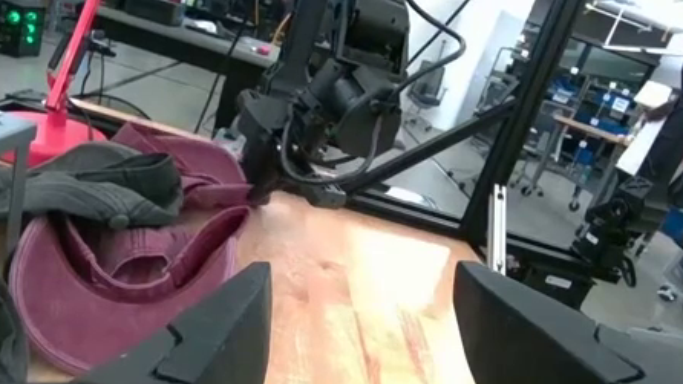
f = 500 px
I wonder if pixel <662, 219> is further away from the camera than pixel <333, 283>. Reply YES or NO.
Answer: YES
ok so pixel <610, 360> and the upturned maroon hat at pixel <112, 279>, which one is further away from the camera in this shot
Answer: the upturned maroon hat at pixel <112, 279>
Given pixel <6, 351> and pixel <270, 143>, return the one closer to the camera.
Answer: pixel <6, 351>
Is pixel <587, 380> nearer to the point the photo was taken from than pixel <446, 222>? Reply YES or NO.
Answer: YES
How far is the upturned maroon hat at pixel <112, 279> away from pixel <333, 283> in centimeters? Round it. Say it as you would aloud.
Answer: twenty-five centimetres
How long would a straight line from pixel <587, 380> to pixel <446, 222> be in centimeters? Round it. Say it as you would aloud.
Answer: seventy-eight centimetres
